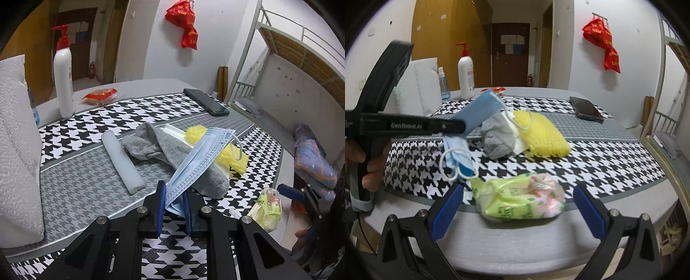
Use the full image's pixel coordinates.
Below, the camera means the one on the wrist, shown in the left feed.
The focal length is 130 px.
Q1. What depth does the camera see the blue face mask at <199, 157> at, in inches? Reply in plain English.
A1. 4.5 in or so.

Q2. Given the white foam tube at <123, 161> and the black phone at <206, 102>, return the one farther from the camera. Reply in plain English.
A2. That would be the black phone.

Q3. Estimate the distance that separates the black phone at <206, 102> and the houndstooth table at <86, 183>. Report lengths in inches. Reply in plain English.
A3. Estimated: 14.0 in.

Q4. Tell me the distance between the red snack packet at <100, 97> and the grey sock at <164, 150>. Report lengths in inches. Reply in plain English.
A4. Close to 8.4 in.

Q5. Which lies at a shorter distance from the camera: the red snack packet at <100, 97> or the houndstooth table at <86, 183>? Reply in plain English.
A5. The houndstooth table is the nearer one.

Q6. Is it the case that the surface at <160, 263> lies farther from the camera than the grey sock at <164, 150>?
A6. nope

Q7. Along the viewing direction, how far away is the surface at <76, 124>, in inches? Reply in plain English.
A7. The depth is 7.9 in.

